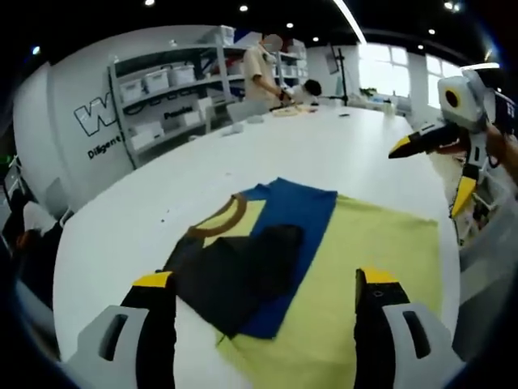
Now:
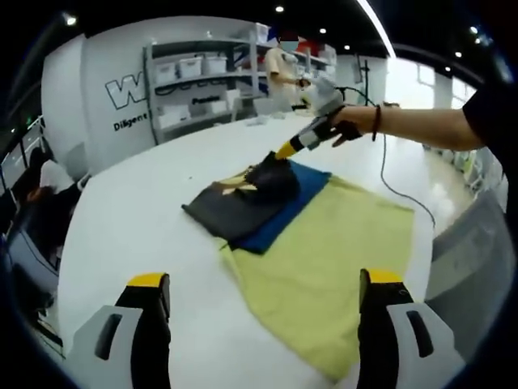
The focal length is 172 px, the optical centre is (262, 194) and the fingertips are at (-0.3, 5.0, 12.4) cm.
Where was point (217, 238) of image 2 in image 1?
[211, 326]
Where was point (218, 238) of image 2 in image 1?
[212, 327]
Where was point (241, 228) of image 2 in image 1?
[239, 305]
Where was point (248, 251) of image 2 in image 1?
[255, 337]
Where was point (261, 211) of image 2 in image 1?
[259, 273]
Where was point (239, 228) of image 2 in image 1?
[236, 306]
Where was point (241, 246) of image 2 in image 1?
[244, 332]
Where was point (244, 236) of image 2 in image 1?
[244, 317]
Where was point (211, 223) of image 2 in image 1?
[198, 301]
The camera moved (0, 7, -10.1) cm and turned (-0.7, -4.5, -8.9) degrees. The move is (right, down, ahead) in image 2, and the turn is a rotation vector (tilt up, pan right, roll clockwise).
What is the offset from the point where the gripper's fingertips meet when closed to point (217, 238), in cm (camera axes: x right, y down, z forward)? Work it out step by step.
Same point in image 1: (211, 326)
Lens distortion: too large to triangulate
Depth by eye ~ 26.3 cm
Right of the camera ~ -7.3 cm
Down from the camera ~ 7.0 cm
Offset = (right, down, depth) - fingertips = (-7.3, 7.0, 26.3) - (-0.3, 5.0, 12.4) = (-7.0, 2.0, 13.9) cm
If I closed now, would that point be between the fingertips? no
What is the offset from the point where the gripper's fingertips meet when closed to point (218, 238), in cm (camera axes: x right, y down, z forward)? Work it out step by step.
Same point in image 1: (212, 327)
Lens distortion: too large to triangulate
Depth by eye ~ 25.9 cm
Right of the camera ~ -7.0 cm
Down from the camera ~ 7.0 cm
Offset = (right, down, depth) - fingertips = (-7.0, 7.0, 25.9) - (-0.3, 5.0, 12.4) = (-6.7, 2.0, 13.5) cm
If I closed now, would that point be between the fingertips? no
